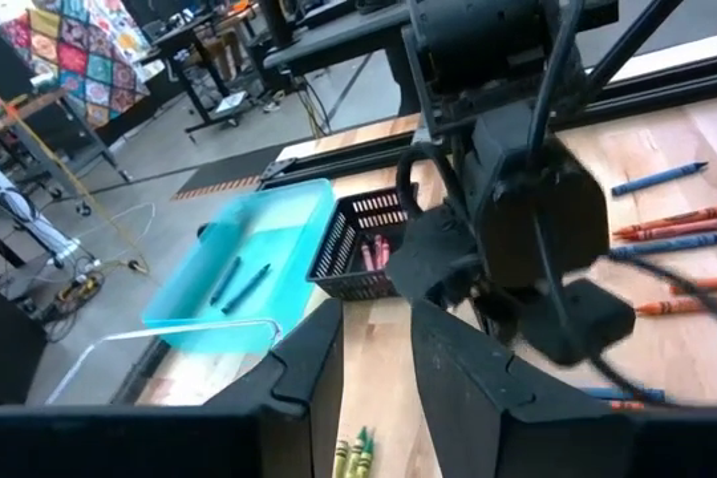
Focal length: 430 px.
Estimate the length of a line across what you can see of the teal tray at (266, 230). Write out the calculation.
True size ≈ 27.9 cm
Edge pixels: (194, 351), (324, 179)
Size in pixels = √((324 - 194)² + (351 - 179)²) = 216 px
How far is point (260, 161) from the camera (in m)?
3.33
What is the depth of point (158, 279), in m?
2.52
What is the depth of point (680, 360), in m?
0.31
